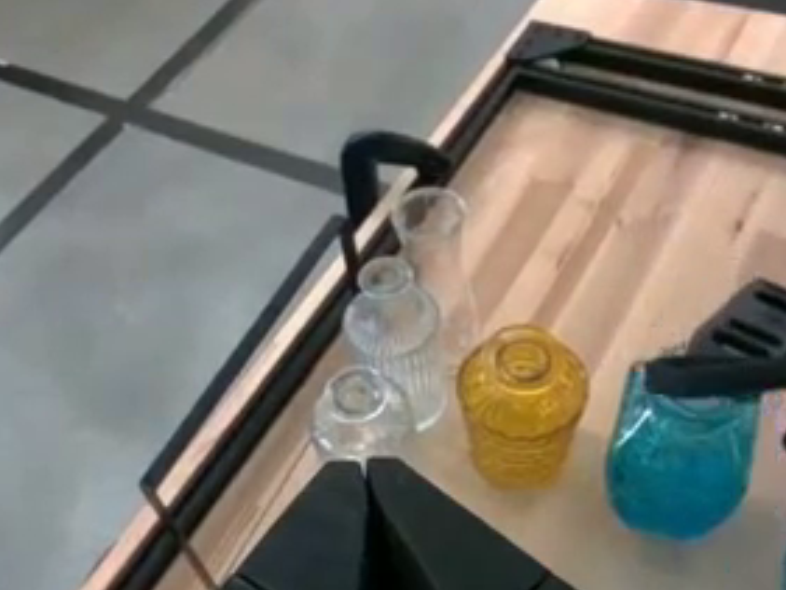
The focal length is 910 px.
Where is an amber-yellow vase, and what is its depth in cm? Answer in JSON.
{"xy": [521, 381], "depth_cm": 48.8}
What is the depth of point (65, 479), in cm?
169.9
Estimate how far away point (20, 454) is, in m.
1.75
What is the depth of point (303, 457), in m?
0.64
